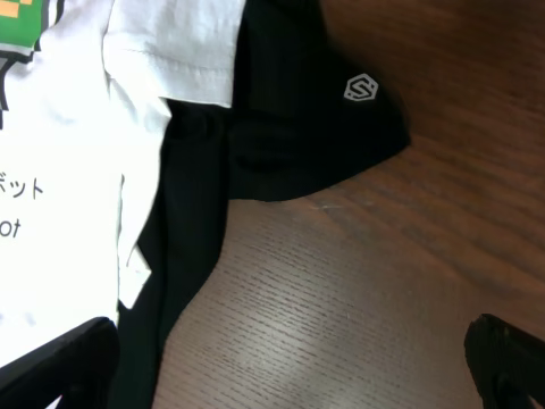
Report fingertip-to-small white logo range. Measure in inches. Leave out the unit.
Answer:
6.1
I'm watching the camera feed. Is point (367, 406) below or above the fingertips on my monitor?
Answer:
below
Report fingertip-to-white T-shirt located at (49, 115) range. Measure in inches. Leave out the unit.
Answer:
8.2
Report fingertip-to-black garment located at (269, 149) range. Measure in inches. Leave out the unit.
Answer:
5.2
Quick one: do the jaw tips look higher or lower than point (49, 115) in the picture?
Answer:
lower
